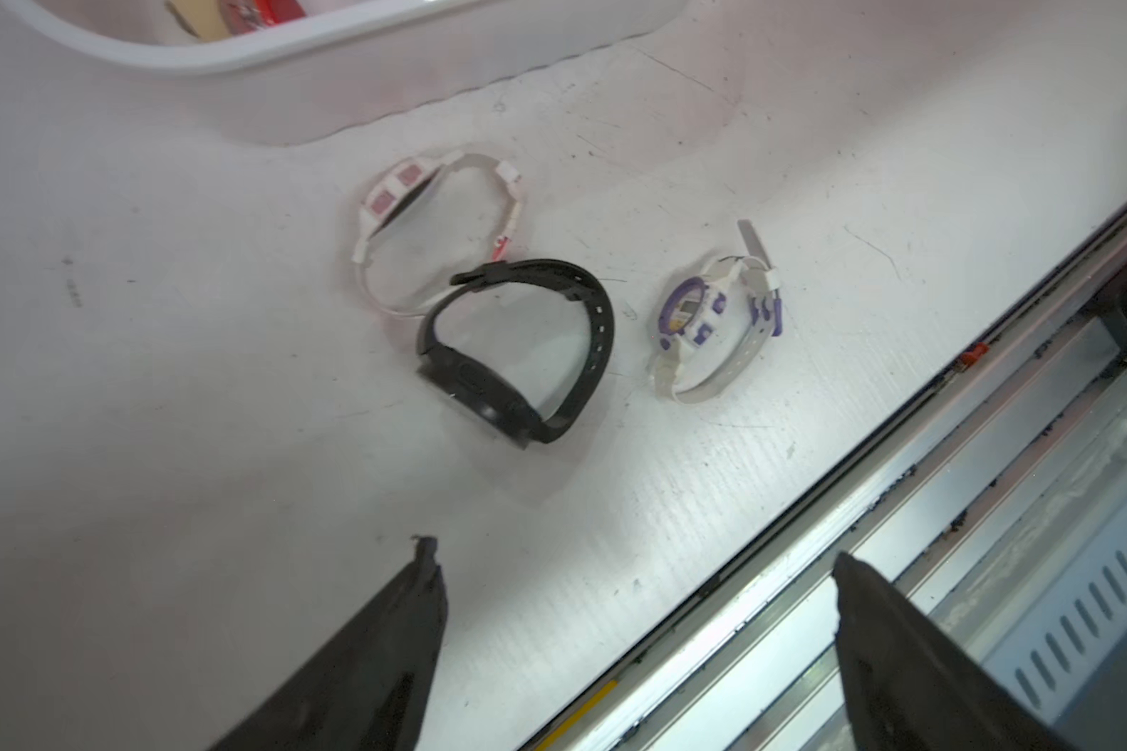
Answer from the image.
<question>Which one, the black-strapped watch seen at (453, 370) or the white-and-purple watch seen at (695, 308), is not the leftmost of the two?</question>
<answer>The white-and-purple watch</answer>
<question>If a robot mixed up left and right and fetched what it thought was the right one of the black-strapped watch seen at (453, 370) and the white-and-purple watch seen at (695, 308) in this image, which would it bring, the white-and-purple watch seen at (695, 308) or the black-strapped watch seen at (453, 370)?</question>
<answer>The black-strapped watch</answer>
